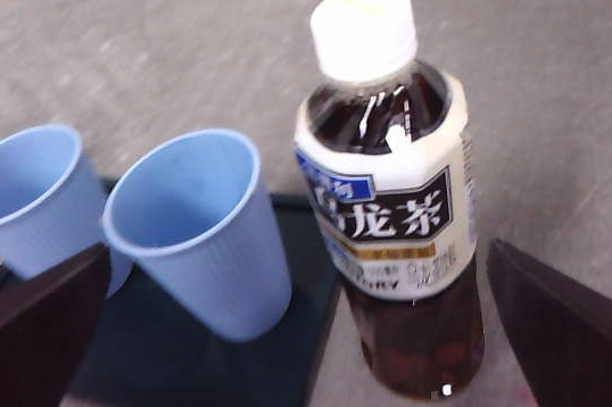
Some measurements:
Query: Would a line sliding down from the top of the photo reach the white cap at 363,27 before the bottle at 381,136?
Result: Yes.
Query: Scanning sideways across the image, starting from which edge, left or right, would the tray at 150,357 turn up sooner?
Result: Left.
